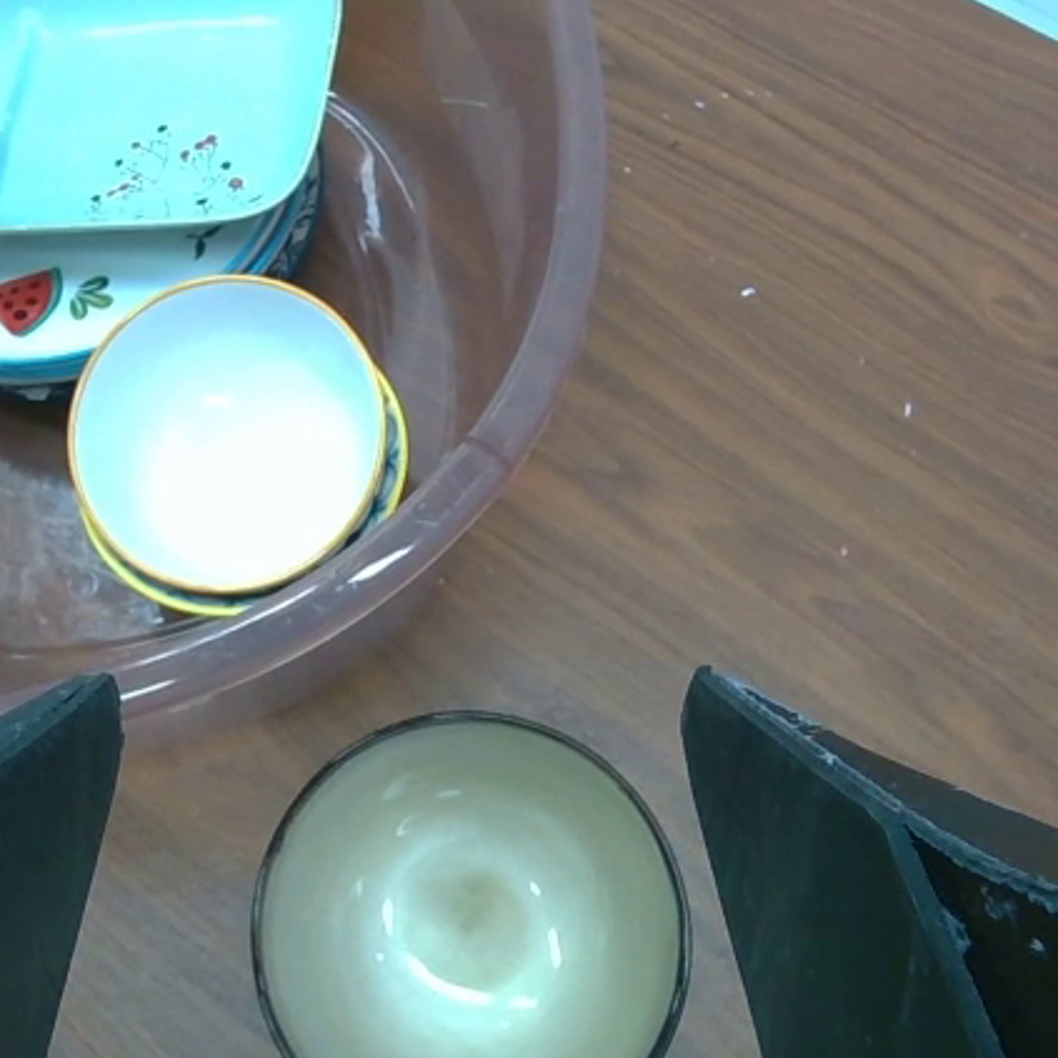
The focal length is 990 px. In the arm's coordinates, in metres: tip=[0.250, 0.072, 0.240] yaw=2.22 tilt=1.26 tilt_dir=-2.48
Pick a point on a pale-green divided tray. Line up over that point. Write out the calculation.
Pale-green divided tray: at (76, 98)
Where the gripper would land: (423, 846)
Gap right in the image: about -0.145 m
Gap up in the image: about 0.301 m
Image right, in the arm's axes = (cos(yaw), sin(yaw)) = (cos(2.22), sin(2.22)) = (-0.605, 0.797)
Image up, in the arm's axes = (-sin(yaw), cos(yaw)) = (-0.797, -0.605)
Move = gap right * image right + gap up * image up = -0.145 * (-0.605, 0.797) + 0.301 * (-0.797, -0.605) = (-0.152, -0.298) m
Target = tip + move = (0.250, 0.072) + (-0.152, -0.298) = (0.098, -0.226) m
Distance to move = sqrt((-0.152)^2 + (-0.298)^2) = 0.335 m
Lined up to begin with (within 0.02 m)? 0.335 >= 0.02, so no
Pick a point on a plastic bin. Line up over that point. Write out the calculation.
Plastic bin: at (569, 263)
Where the gripper would land: (423, 846)
Gap right in the image: about 0.041 m
Gap up in the image: about 0.133 m
Image right, in the arm's axes = (cos(yaw), sin(yaw)) = (cos(2.22), sin(2.22)) = (-0.605, 0.797)
Image up, in the arm's axes = (-sin(yaw), cos(yaw)) = (-0.797, -0.605)
Move = gap right * image right + gap up * image up = 0.041 * (-0.605, 0.797) + 0.133 * (-0.797, -0.605) = (-0.131, -0.048) m
Target = tip + move = (0.250, 0.072) + (-0.131, -0.048) = (0.119, 0.024) m
Distance to move = sqrt((-0.131)^2 + (-0.048)^2) = 0.140 m
Lined up to begin with (within 0.02 m)? 0.140 >= 0.02, so no
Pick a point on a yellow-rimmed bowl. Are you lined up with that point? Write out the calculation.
Yellow-rimmed bowl: at (231, 428)
Where the gripper would land: (423, 846)
Gap right in the image: about -0.068 m
Gap up in the image: about 0.141 m
Image right, in the arm's axes = (cos(yaw), sin(yaw)) = (cos(2.22), sin(2.22)) = (-0.605, 0.797)
Image up, in the arm's axes = (-sin(yaw), cos(yaw)) = (-0.797, -0.605)
Move = gap right * image right + gap up * image up = -0.068 * (-0.605, 0.797) + 0.141 * (-0.797, -0.605) = (-0.071, -0.140) m
Target = tip + move = (0.250, 0.072) + (-0.071, -0.140) = (0.179, -0.068) m
Distance to move = sqrt((-0.071)^2 + (-0.140)^2) = 0.157 m
Lined up (within 0.02 m)? 0.157 >= 0.02, so no
